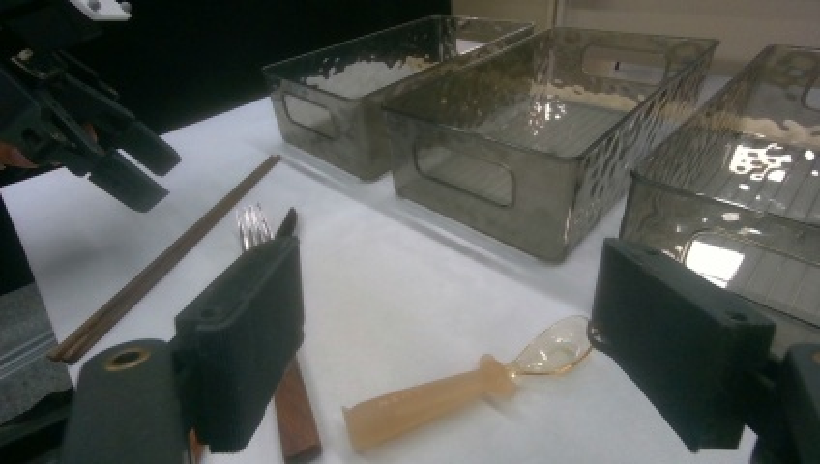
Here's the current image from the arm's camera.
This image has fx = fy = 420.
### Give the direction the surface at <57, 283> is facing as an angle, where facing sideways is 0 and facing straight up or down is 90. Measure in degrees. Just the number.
90

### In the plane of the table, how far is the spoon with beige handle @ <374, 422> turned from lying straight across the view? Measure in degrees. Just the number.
26

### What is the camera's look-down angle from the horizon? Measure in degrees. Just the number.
38

